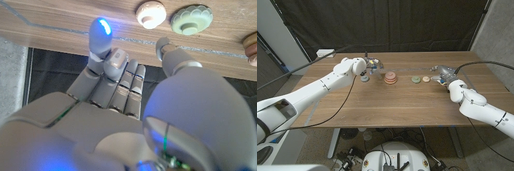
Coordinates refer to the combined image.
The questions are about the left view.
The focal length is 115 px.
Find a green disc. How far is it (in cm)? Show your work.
Pixel: (191, 19)
Edge pixels: (186, 7), (196, 33)
Size in pixels = sqrt((196 - 186)^2 + (33 - 7)^2) = 28 px
True size: about 4.8 cm
Depth = focal length * true size / size in pixels = 115 * 4.8 / 28 = 19.7 cm
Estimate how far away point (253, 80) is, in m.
0.603
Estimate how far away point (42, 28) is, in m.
0.327
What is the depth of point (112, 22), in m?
0.256
